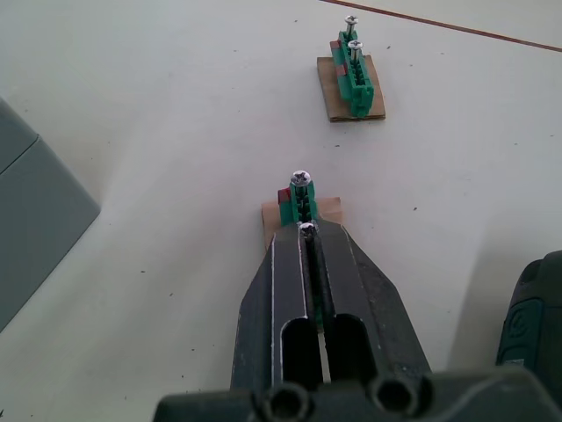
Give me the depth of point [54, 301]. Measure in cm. Roughly 11.1 cm from the viewpoint.
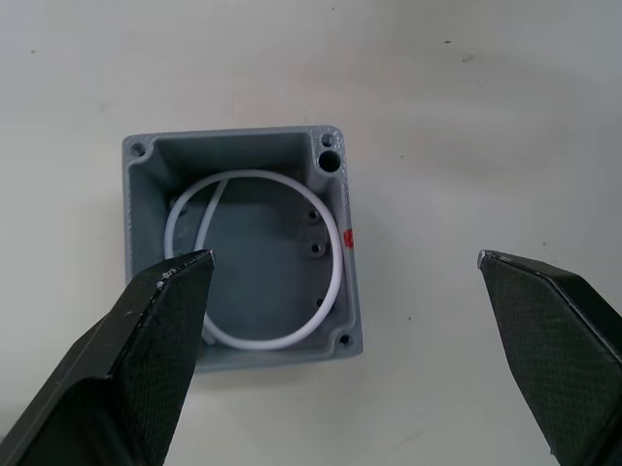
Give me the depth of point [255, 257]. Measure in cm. Roughly 15.9 cm from the viewpoint.
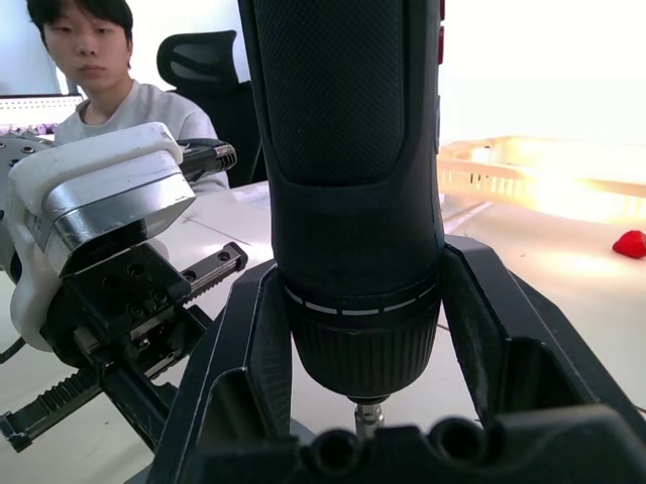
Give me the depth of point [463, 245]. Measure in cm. Roughly 8.4 cm from the viewpoint.
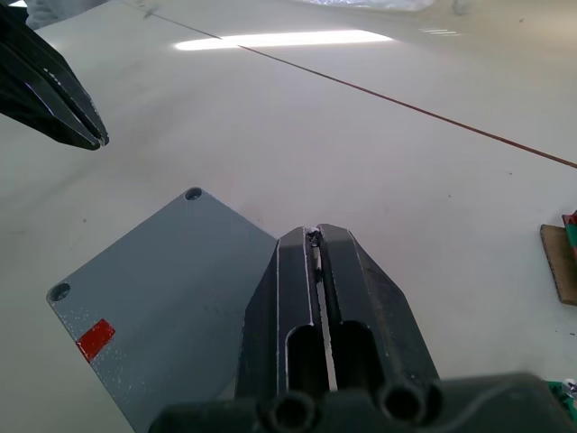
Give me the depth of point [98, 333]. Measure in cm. Roughly 10.1 cm from the viewpoint.
